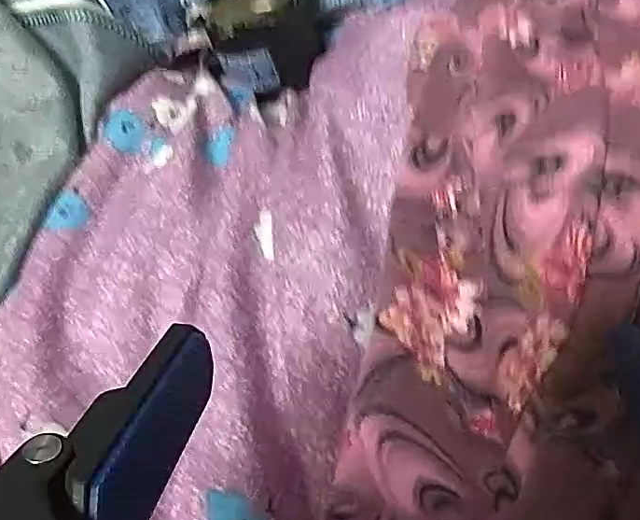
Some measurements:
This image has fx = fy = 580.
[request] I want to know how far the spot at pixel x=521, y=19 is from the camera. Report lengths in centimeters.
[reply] 20.8 cm
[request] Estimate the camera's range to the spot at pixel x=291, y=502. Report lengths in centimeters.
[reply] 16.0 cm
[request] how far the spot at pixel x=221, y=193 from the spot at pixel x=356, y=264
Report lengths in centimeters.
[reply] 7.8 cm
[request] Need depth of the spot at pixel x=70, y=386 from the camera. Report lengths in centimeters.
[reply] 20.6 cm
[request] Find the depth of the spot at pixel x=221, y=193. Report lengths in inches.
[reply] 9.9 in
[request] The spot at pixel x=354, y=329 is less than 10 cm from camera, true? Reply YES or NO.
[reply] NO
